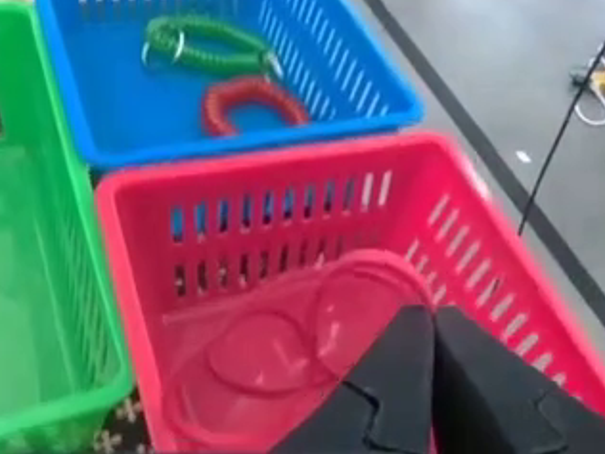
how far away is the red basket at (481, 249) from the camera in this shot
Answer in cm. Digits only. 18.8
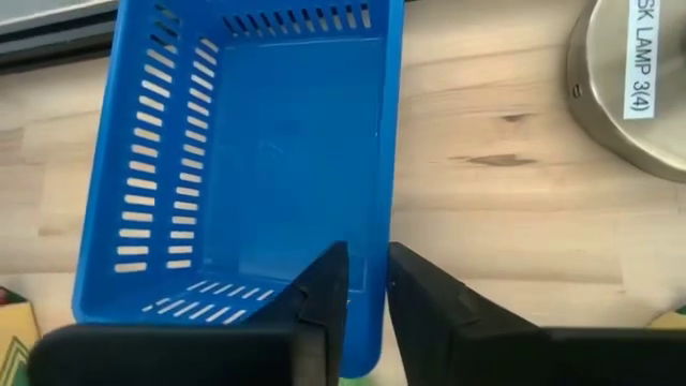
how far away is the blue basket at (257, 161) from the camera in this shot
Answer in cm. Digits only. 17.0
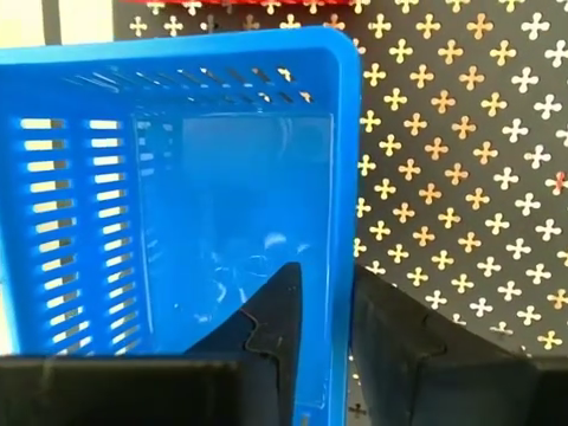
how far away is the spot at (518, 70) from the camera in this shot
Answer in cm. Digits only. 20.3
